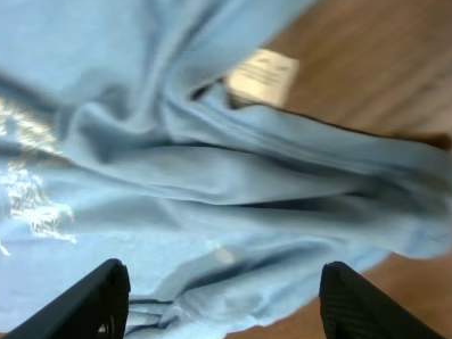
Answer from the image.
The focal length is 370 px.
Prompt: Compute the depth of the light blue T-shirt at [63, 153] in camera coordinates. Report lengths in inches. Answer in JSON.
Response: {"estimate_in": 8.5}

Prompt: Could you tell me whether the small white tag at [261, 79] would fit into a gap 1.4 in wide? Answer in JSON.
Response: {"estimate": true}

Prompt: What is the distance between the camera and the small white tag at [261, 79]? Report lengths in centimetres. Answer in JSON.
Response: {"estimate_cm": 16.0}

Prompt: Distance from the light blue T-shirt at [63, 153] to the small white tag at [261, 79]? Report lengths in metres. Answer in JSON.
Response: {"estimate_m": 0.127}

